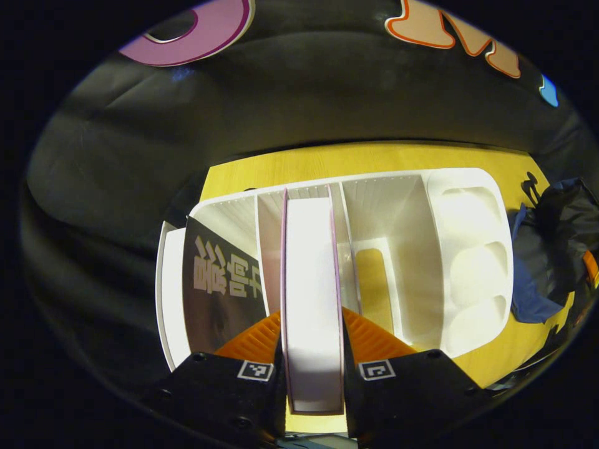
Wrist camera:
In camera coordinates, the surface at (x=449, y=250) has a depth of 148 mm.
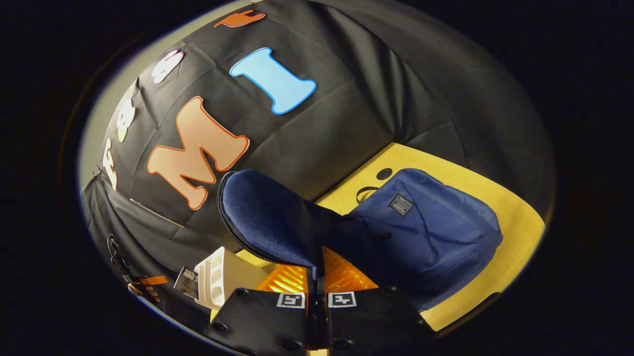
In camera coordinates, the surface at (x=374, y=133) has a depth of 561 mm.
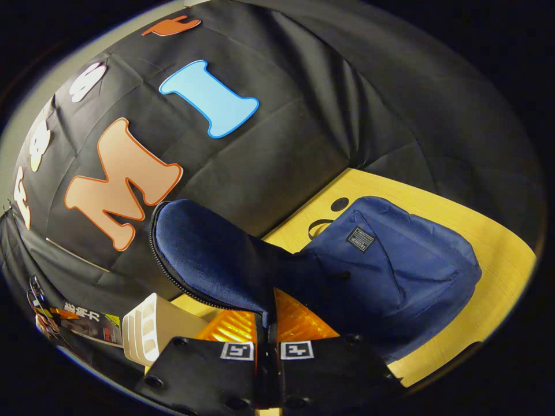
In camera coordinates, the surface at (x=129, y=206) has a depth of 432 mm.
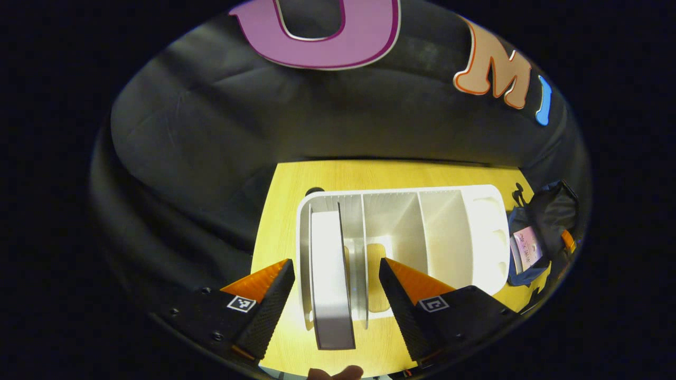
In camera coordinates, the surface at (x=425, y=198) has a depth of 254 mm.
